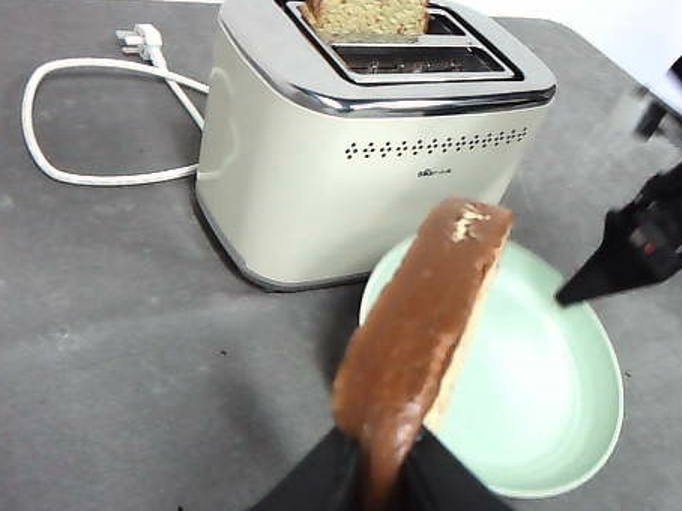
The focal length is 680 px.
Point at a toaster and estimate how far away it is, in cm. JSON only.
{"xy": [340, 139], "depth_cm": 42.7}
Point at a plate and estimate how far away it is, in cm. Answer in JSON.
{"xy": [534, 418], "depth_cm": 49.6}
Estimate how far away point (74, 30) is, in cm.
71.9
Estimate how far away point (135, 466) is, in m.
0.41
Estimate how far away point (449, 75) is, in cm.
47.4
